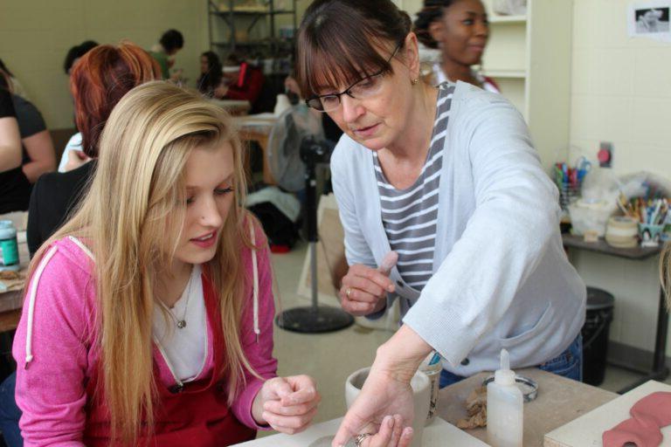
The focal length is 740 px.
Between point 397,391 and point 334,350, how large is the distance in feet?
9.16

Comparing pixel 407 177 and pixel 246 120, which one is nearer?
pixel 407 177

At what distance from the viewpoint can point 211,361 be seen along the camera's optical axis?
1.42 meters

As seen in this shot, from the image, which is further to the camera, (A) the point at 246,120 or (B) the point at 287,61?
(B) the point at 287,61

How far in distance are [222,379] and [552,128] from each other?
254 centimetres

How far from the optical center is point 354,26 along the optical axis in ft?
3.96

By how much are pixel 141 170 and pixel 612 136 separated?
9.05ft

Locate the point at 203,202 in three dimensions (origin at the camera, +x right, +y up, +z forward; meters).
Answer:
(-0.24, 0.04, 1.32)

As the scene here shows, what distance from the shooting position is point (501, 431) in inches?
45.2

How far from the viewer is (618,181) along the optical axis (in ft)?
11.2

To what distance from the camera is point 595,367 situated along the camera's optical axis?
336cm

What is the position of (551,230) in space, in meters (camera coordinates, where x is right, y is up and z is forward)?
(0.30, -0.01, 1.03)

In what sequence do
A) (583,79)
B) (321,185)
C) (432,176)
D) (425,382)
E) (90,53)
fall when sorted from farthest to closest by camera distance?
(321,185) → (583,79) → (90,53) → (432,176) → (425,382)

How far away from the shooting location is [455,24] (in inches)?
93.5

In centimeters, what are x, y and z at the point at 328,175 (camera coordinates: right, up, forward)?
(-5, 35, 532)

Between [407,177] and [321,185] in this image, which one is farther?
[321,185]

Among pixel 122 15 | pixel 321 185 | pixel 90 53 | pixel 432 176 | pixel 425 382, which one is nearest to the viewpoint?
pixel 425 382

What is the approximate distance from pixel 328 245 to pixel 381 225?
9.80 ft

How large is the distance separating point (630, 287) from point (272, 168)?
6.64 ft

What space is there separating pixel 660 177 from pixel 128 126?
2711 millimetres

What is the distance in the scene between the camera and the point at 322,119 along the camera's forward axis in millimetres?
4723

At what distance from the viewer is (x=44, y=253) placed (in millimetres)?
1334

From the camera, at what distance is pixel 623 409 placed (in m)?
1.18
